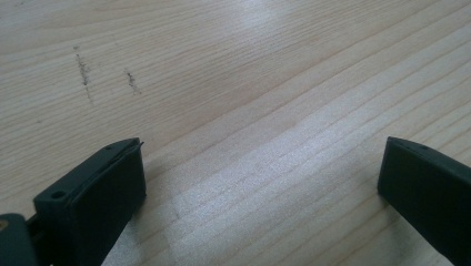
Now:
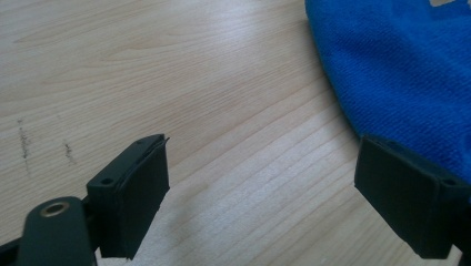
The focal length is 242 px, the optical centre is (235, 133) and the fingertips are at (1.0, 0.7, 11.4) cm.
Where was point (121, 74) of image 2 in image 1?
[182, 3]
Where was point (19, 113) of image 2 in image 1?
[74, 40]
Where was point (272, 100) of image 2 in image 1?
[361, 35]
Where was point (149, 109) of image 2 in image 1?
[217, 40]
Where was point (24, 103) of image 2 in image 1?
[79, 30]
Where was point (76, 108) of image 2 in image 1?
[135, 36]
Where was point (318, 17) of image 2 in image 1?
out of view
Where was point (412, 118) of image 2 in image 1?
out of view
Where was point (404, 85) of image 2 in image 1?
out of view
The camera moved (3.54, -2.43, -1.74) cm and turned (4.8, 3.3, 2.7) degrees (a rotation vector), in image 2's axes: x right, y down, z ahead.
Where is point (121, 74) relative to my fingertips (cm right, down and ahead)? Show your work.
Same point in image 1: (182, 3)
Lens distortion: small
Corrected for the turn = (182, 3) rotated by (-4.8, -3.3, -2.7) degrees = (164, 29)
Disparity in y = 29 - 74 = -45 px
Pixels from centre = 29 - 133 = -104 px
Depth = (focal length * move down - pixels from centre * move ahead) / disparity = (242 * (-2.43) - (-104) * (-1.74)) / (-45) = (-588.06 - 180.96) / (-45) = -769.02 / (-45) = 17.1 cm
Right of the camera = (x - centre x) * depth / focal length = (121 - 235) * 17.1 / 242 = -8.1 cm
Down from the camera = (y - centre y) * depth / focal length = (74 - 133) * 17.1 / 242 = -4.2 cm
Offset = (right, down, depth) - fingertips = (-8.1, -4.2, 17.1) - (1.0, 0.7, 11.4) = (-9.1, -4.9, 5.7) cm
Between the fingers? no
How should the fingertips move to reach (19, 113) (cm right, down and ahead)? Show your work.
Same point in image 1: (74, 40)
Lens distortion: small
Corrected for the turn = (74, 40) rotated by (-4.8, -3.3, -2.7) degrees = (54, 67)
Disparity in y = 67 - 113 = -46 px
Pixels from centre = 67 - 133 = -66 px
Depth = (focal length * move down - pixels from centre * move ahead) / disparity = (242 * (-2.43) - (-66) * (-1.74)) / (-46) = (-588.06 - 114.84) / (-46) = -702.9 / (-46) = 15.3 cm
Right of the camera ≈ -13.9 cm
Down from the camera ≈ -1.3 cm
Offset = (right, down, depth) - fingertips = (-13.9, -1.3, 15.3) - (1.0, 0.7, 11.4) = (-14.9, -2.0, 3.9) cm
Between the fingers? no
